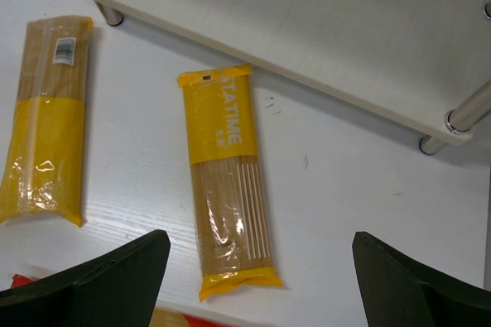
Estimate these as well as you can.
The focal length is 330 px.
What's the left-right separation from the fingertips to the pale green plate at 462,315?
There isn't a pale green plate in this view.

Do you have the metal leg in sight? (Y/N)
Y

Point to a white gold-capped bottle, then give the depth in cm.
No white gold-capped bottle in view, so I can't say.

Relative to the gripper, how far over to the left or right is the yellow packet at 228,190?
4.6 cm to the left

